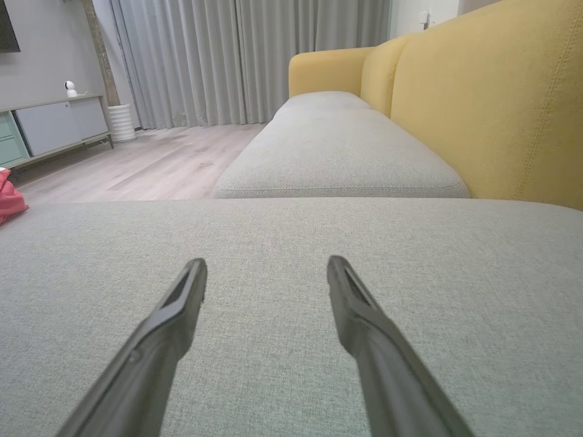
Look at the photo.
Along the viewing direction, how far away is point x=339, y=86? It's 105.6 in away.
Along the viewing direction, how far away is point x=492, y=204? It's 17.4 in away.
Along the viewing direction, how far away is point x=150, y=44? It's 136.8 in away.
